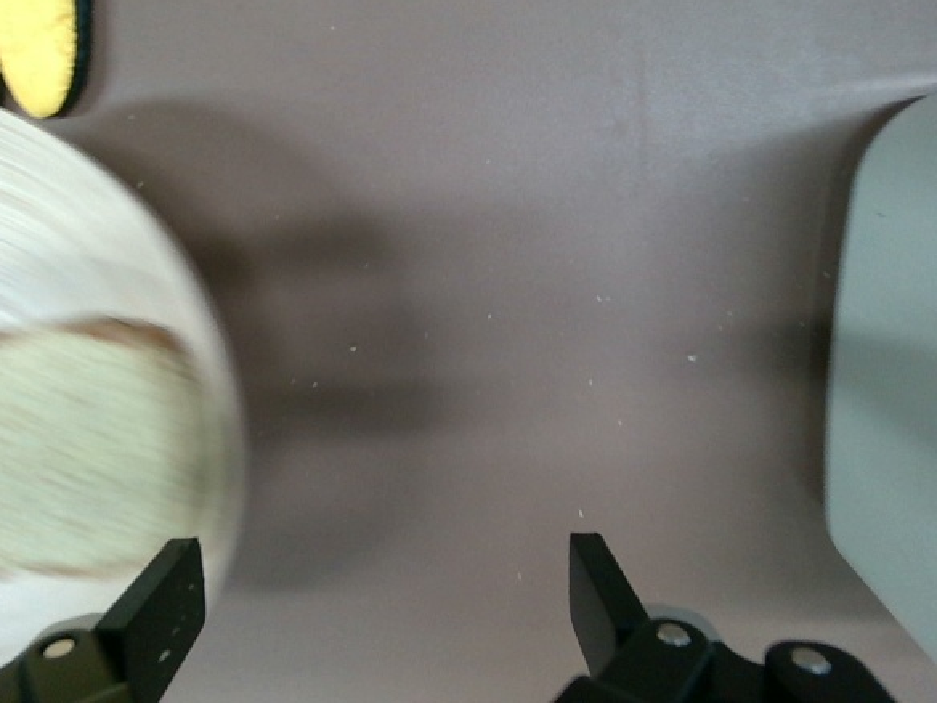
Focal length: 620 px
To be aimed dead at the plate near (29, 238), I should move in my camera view up.
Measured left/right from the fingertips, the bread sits 16.9 cm left.
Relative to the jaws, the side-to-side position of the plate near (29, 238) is 18.2 cm left.
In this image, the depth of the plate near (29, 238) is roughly 30.1 cm.
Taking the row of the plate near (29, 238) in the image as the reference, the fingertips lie below it.
